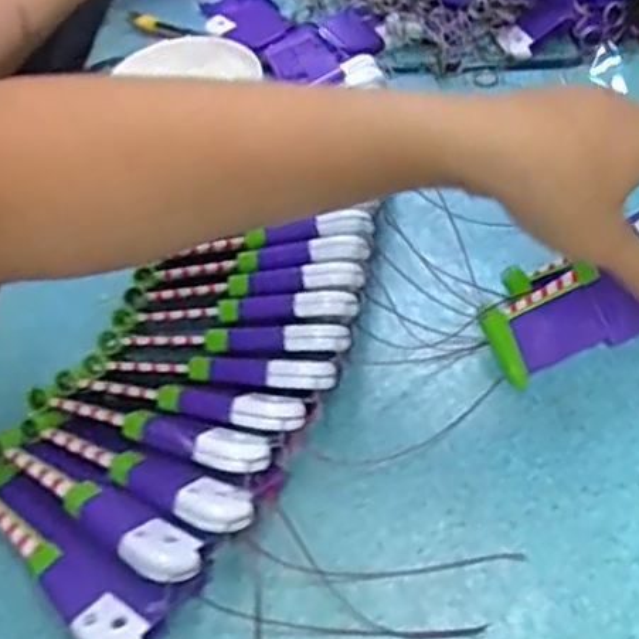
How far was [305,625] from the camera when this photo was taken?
36.5 cm

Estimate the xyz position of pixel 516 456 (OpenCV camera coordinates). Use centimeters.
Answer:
(9.2, 6.3, 39.8)

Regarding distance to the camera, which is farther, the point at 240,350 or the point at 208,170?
the point at 240,350

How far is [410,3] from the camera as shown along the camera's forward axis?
607 millimetres

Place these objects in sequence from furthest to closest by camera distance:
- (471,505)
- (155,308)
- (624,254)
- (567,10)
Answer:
(567,10), (155,308), (471,505), (624,254)

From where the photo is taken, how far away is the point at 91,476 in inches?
15.38

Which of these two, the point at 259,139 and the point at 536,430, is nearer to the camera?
the point at 259,139

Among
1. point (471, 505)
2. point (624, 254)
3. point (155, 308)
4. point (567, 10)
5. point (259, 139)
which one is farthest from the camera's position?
point (567, 10)

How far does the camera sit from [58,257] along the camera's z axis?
343 millimetres

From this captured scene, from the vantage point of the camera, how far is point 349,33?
2.135ft

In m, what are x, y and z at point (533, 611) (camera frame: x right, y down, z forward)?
(0.087, 0.116, 0.354)

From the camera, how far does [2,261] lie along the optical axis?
1.109ft

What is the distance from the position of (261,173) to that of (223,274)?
0.414 ft

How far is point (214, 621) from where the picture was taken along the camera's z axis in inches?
14.57

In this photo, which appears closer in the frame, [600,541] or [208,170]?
[208,170]

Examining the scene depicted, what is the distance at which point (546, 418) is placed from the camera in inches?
16.09

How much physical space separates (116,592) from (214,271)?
0.518 ft

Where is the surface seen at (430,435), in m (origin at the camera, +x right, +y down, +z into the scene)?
(0.053, 0.054, 0.410)

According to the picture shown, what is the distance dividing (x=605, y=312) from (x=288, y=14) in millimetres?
382

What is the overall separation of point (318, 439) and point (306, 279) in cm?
7.6

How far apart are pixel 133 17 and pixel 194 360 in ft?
1.247

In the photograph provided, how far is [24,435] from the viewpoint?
41.2cm

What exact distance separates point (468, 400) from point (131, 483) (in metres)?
0.160
